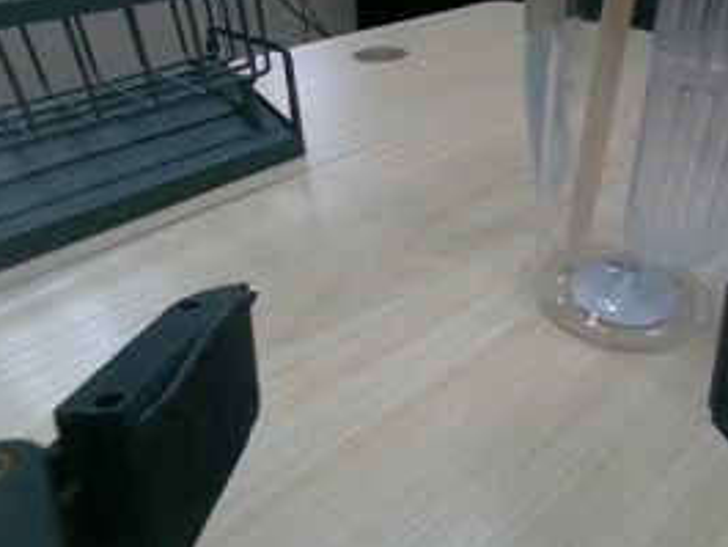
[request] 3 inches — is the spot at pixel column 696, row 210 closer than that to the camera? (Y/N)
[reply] N.
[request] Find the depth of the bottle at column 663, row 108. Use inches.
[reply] Roughly 6.1 inches.
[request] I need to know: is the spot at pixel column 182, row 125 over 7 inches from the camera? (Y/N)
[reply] Y.
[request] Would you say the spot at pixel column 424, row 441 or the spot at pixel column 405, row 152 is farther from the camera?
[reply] The spot at pixel column 405, row 152.
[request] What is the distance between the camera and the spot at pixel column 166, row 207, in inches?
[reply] Roughly 12.3 inches.
